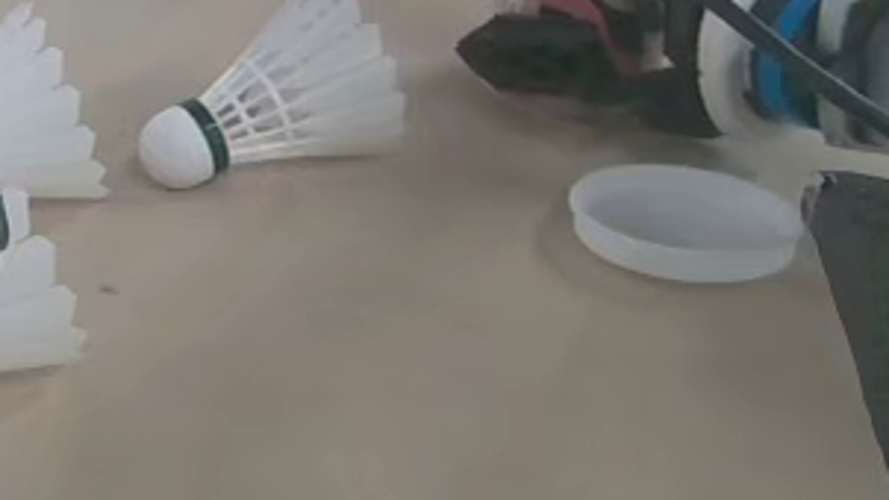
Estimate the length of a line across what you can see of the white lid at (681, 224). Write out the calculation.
True span ~ 6.7 cm
Opposite edges: (572, 207), (796, 242)
Span in pixels = sqrt((796 - 572)**2 + (242 - 207)**2) = 227 px
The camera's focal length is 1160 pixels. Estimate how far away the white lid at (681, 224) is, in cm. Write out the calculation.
Depth = focal length * true span / span in pixels = 1160 * 6.7 / 227 = 34.2 cm
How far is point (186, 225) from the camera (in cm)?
34.0
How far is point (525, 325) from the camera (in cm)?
29.7
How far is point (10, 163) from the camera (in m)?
0.333
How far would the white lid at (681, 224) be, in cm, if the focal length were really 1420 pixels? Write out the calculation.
Depth = focal length * true span / span in pixels = 1420 * 6.7 / 227 = 41.9 cm
